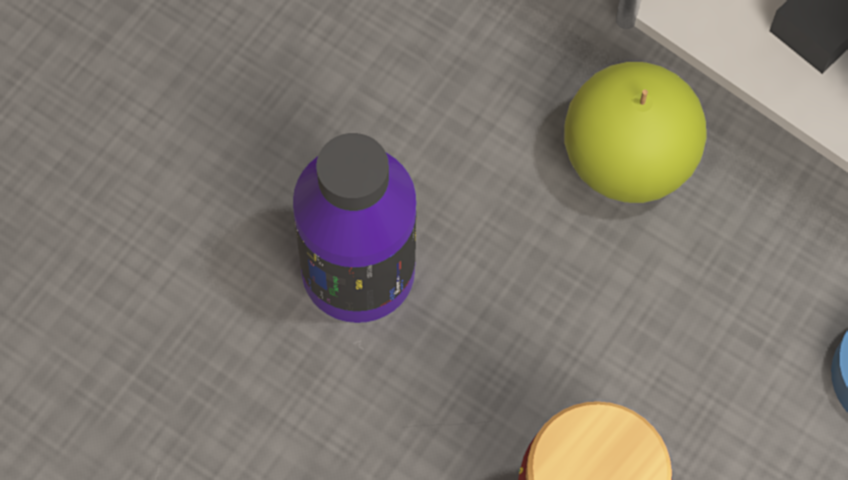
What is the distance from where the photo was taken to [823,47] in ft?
3.02

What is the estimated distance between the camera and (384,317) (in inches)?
35.27

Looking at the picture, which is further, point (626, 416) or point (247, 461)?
point (247, 461)

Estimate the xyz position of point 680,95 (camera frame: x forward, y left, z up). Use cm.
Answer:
(88.0, -11.7, 6.6)

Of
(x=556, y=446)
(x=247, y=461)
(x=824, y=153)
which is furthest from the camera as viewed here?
(x=824, y=153)

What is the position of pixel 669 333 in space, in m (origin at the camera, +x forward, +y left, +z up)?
(0.894, -0.114, -0.043)

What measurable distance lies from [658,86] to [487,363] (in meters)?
0.15

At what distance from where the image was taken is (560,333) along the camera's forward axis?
89.4cm

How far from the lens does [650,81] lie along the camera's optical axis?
87.9 centimetres

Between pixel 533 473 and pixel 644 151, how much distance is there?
17.6 centimetres

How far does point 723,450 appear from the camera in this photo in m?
0.87

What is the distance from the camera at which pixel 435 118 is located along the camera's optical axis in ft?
3.07

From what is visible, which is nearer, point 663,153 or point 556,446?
point 556,446

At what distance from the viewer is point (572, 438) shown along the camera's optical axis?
775 mm

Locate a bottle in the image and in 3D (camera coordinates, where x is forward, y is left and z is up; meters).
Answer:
(356,229), at (0.813, 0.028, 0.004)

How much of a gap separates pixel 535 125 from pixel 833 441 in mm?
207

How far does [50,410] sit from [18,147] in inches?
5.32

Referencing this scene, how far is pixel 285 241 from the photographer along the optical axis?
910 millimetres
